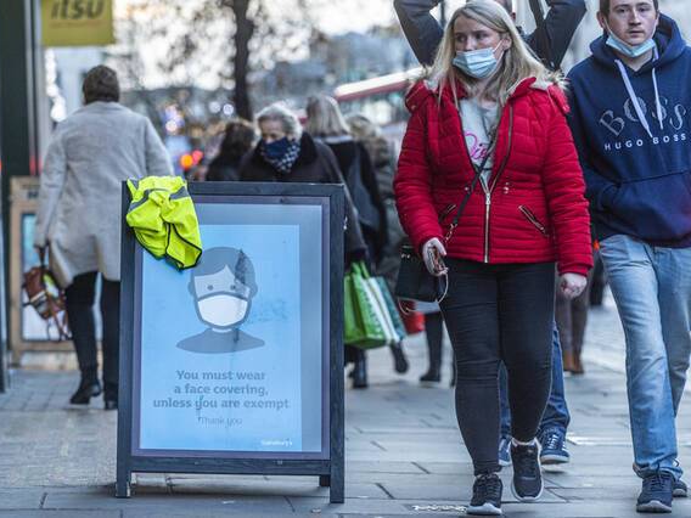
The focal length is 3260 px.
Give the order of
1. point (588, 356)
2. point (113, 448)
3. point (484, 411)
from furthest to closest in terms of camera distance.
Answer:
point (588, 356)
point (113, 448)
point (484, 411)

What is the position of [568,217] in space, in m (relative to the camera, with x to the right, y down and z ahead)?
(0.73, -0.14, 10.69)

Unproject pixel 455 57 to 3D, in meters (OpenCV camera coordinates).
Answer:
(0.37, -0.68, 10.95)

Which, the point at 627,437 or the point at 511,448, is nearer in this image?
the point at 511,448

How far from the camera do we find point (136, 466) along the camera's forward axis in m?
11.5

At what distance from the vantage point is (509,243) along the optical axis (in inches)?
420

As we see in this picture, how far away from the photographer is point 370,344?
63.2ft

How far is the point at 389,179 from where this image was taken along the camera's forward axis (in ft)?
73.5

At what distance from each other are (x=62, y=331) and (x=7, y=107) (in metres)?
7.08

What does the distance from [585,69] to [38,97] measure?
1757 centimetres

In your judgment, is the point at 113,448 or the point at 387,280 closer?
the point at 113,448

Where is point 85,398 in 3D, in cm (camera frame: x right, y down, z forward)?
(-146, 78, 1829)

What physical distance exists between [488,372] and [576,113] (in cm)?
155

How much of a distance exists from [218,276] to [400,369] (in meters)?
11.2

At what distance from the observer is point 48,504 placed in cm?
1123

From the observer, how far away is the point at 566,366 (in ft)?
74.2

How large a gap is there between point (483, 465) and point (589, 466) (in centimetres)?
301

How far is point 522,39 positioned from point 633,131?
0.52 metres

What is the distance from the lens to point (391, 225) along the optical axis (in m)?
22.5

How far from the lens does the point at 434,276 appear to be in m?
10.7

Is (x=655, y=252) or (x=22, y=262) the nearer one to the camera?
(x=655, y=252)

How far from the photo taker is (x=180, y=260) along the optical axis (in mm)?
11601

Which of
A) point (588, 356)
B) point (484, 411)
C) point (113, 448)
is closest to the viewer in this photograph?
point (484, 411)
